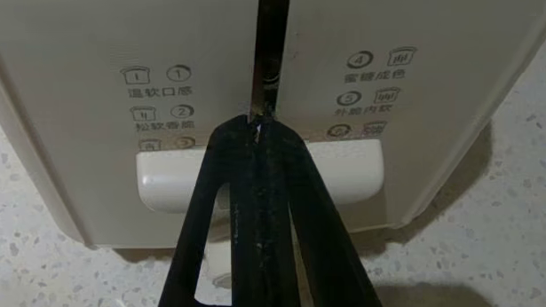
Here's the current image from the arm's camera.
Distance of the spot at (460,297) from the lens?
23.6 cm

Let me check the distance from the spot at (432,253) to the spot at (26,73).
18.7 cm

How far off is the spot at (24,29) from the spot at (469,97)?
9.5 cm

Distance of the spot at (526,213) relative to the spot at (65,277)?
19.6 cm

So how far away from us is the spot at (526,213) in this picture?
25.6 cm

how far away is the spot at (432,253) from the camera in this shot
24.3 cm

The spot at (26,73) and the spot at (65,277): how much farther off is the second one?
11.7 cm

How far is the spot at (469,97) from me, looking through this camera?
13.3 cm

